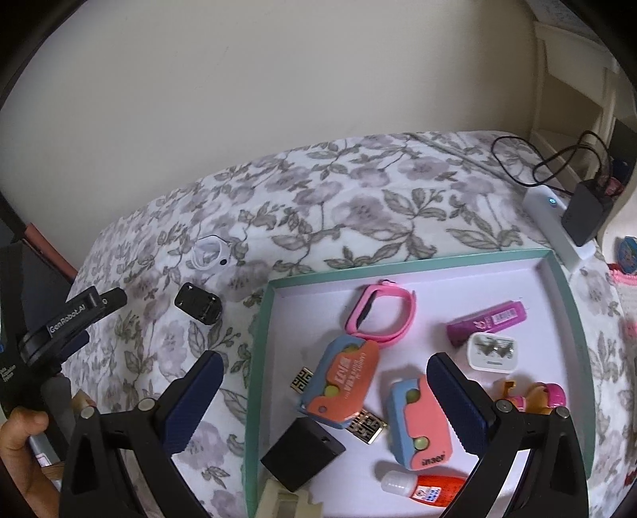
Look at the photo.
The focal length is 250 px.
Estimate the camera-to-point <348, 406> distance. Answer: The depth is 5.7 inches.
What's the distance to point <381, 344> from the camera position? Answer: About 7.5 inches.
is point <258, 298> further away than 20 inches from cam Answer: no
